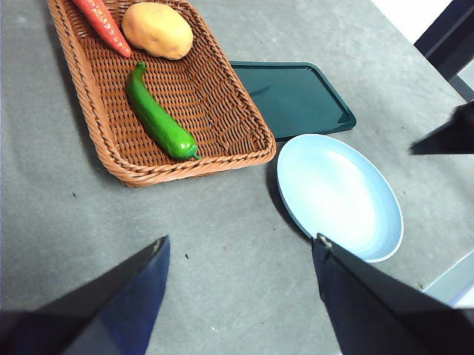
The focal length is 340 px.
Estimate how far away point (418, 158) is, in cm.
63.6
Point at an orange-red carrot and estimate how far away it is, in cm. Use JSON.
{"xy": [101, 22], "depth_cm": 39.7}
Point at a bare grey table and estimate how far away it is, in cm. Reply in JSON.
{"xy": [221, 281], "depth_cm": 33.3}
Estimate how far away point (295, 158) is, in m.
0.48
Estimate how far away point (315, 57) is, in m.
0.69
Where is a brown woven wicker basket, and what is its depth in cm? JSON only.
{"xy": [244, 122], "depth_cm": 41.1}
